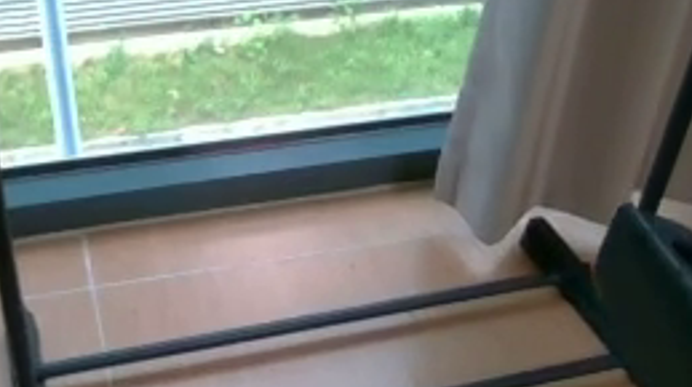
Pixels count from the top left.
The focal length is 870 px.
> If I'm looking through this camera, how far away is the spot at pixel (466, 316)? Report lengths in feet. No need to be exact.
Approx. 4 ft
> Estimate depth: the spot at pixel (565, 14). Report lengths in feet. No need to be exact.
Approx. 4 ft
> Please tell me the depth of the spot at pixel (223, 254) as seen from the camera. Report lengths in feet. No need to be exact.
Approx. 4 ft
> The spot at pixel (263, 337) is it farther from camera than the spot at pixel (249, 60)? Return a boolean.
False
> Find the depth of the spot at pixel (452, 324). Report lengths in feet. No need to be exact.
Approx. 4 ft
